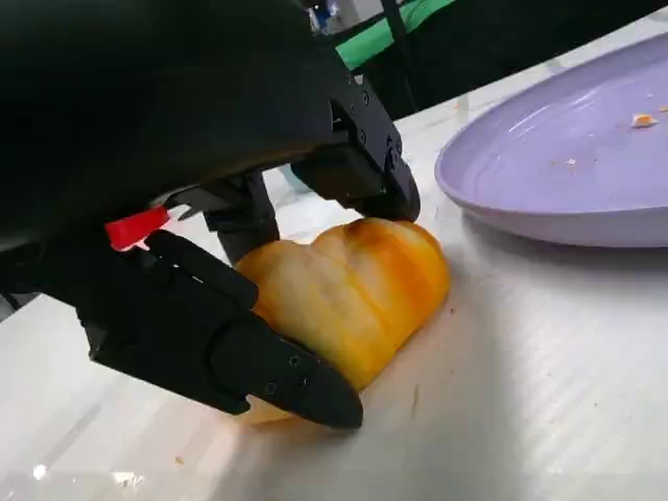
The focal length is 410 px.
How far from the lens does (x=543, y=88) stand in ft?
0.87

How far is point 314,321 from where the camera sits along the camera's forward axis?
12.8cm

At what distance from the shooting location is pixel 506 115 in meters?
0.26

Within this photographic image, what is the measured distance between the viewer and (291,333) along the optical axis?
12.6cm

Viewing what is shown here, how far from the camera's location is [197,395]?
0.09 metres
